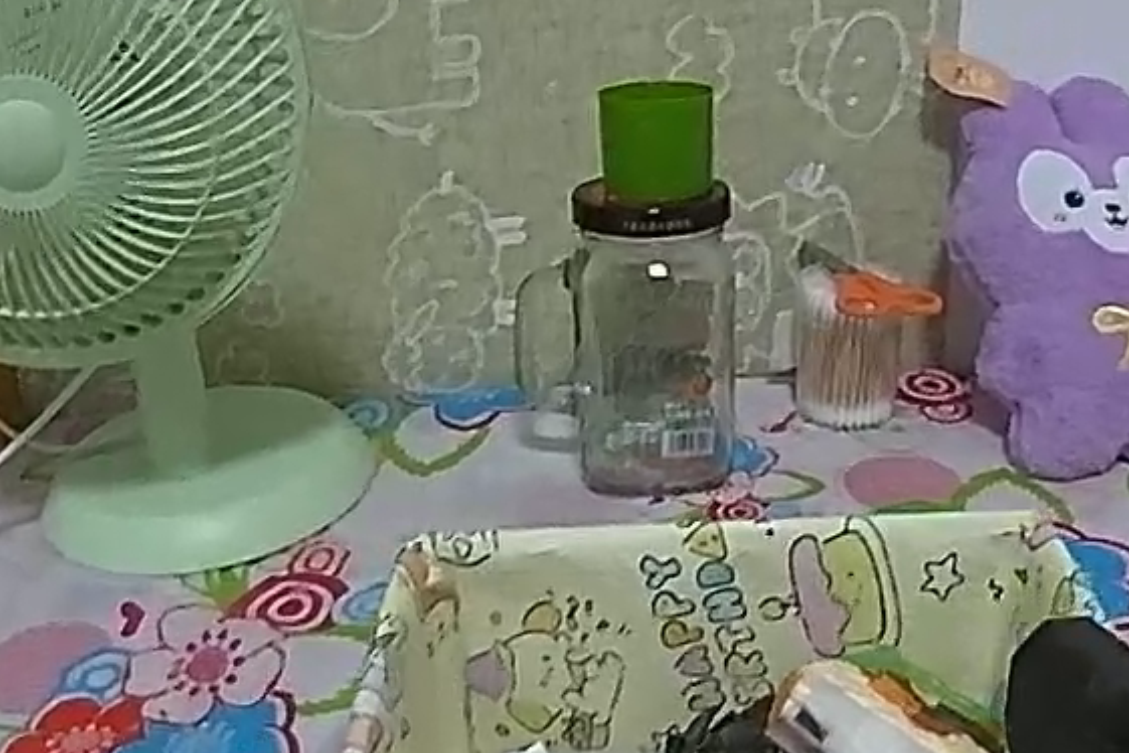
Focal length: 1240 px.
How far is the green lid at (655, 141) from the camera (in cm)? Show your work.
Actual size ≈ 5.4 cm
Opposite edges: (654, 81), (658, 203)
Size in pixels = √((658 − 654)² + (203 − 81)²) = 122 px
Depth = focal length × actual size ÷ size in pixels = 1240 × 5.4 ÷ 122 = 54.9 cm
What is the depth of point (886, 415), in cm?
66.2
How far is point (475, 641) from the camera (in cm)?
37.0
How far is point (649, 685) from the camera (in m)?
0.378
